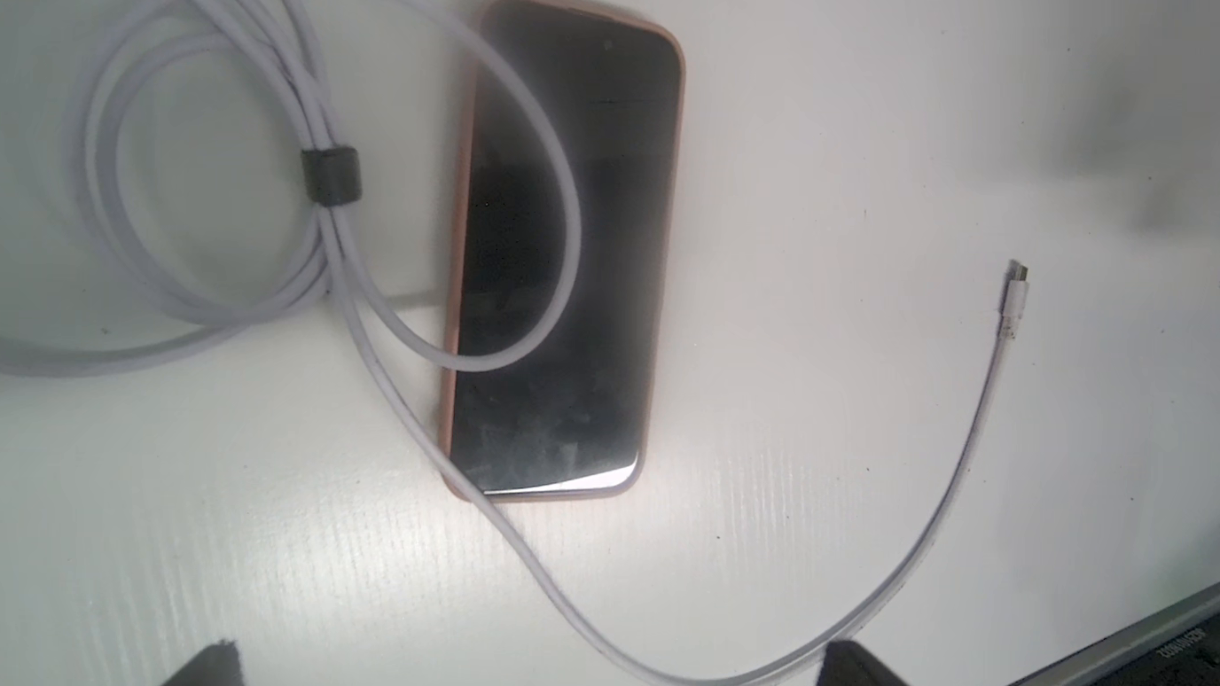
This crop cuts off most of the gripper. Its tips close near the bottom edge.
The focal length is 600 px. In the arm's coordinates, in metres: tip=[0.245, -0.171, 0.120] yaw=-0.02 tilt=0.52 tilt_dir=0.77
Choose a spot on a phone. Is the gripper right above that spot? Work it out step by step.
Phone: pixel (543, 425)
Spot straight below the gripper: (407, 459)
Error right in the image: about 0.043 m
Error up in the image: about 0.009 m
Image right, in the arm's axes = (cos(yaw), sin(yaw)) = (cos(-0.02), sin(-0.02)) = (1.000, -0.020)
Image up, in the arm's axes = (-sin(yaw), cos(yaw)) = (0.020, 1.000)
Move = error right * image right + error up * image up = 0.043 * (1.000, -0.020) + 0.009 * (0.020, 1.000) = (0.043, 0.008) m
New position = tip + move = (0.245, -0.171) + (0.043, 0.008) = (0.288, -0.163) m
Distance to move = sqrt(0.043^2 + 0.008^2) = 0.044 m
Lined up (within 0.02 m)? 0.044 >= 0.02, so no
